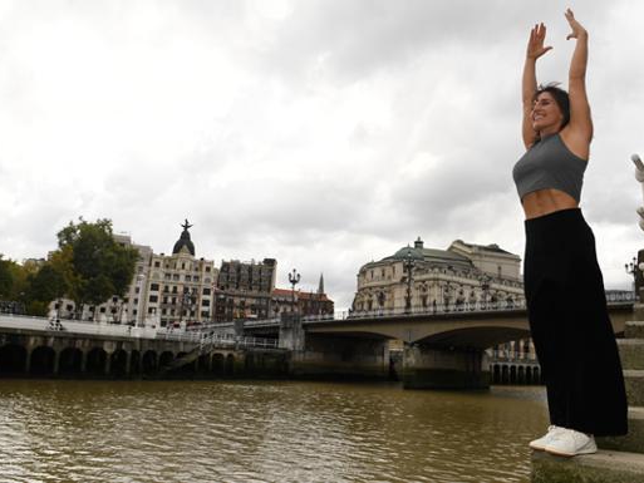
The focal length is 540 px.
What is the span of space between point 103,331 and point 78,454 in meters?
29.6

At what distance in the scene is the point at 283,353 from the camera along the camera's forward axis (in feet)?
161

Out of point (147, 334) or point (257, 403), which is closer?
point (257, 403)

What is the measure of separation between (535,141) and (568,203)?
60cm

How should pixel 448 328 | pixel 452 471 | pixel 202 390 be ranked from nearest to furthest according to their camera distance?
pixel 452 471 < pixel 202 390 < pixel 448 328

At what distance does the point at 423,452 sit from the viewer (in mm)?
11992

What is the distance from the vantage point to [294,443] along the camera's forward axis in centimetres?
1256

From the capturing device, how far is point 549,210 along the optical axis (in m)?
3.20

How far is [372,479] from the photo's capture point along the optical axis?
910cm

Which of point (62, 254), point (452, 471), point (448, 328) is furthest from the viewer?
point (62, 254)

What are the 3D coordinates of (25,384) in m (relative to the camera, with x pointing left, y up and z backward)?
(14.56, -7.05, -27.03)

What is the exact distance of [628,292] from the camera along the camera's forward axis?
3453 centimetres

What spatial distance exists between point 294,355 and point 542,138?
159 feet

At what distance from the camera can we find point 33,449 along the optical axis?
1036cm

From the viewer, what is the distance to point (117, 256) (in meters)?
56.7

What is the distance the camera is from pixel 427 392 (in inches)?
1578

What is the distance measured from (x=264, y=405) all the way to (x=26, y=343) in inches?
734

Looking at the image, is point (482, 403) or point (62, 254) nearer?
point (482, 403)

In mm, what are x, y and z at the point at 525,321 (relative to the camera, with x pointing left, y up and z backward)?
(-14104, -5572, -36600)

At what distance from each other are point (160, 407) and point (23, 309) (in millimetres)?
51693

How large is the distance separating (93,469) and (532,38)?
8986 mm

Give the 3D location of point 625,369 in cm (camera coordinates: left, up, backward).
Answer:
(-224, -95, -387)

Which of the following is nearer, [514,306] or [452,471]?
[452,471]
